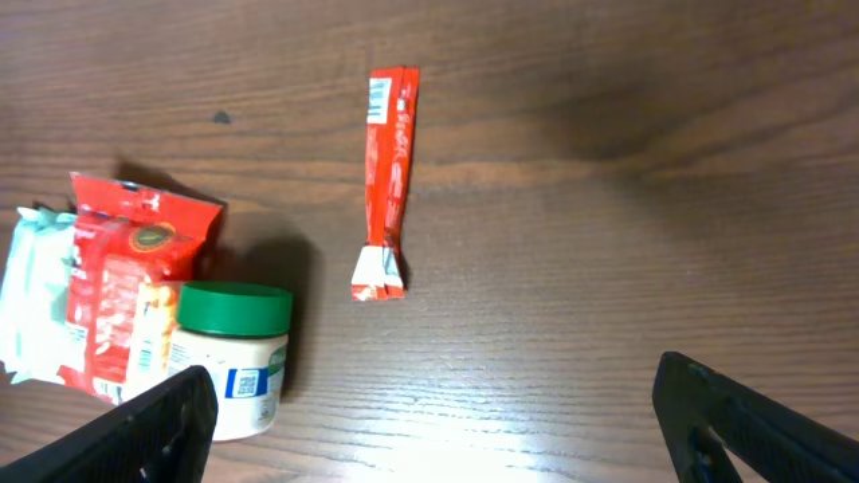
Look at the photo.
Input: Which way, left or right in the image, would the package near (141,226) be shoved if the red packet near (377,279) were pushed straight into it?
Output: left
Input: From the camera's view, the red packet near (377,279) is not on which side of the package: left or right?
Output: left
